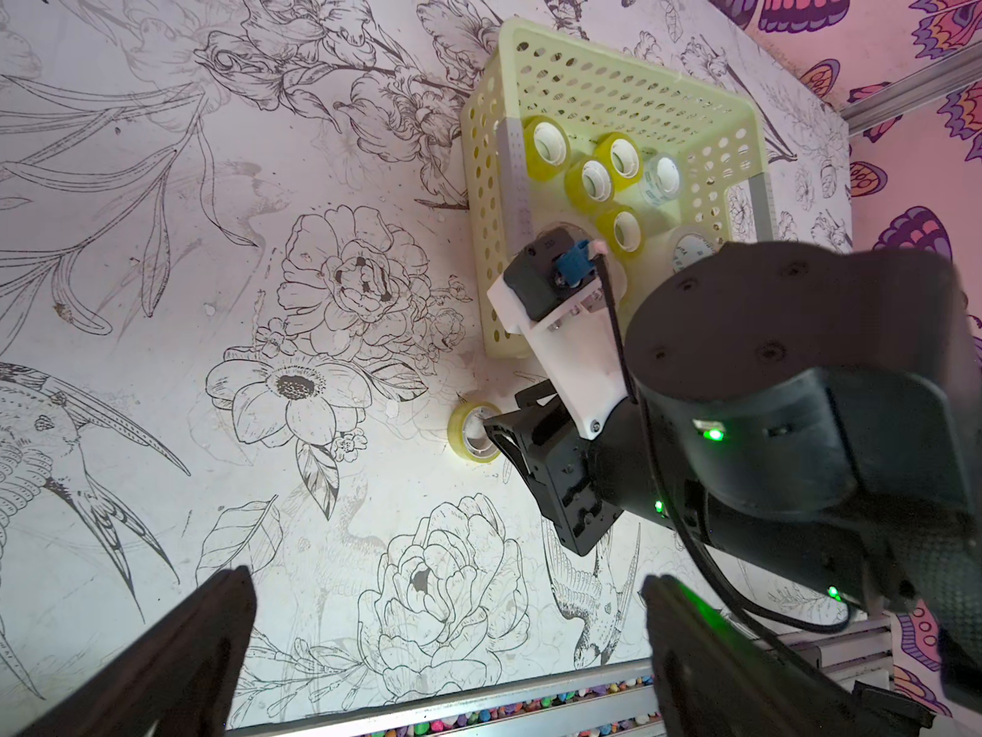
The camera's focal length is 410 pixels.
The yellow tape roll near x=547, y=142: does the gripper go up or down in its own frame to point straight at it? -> Up.
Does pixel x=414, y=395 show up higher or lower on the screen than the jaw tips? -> Higher.
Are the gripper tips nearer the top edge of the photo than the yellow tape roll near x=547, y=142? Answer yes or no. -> No.
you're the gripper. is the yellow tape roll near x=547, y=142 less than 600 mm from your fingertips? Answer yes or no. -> Yes.
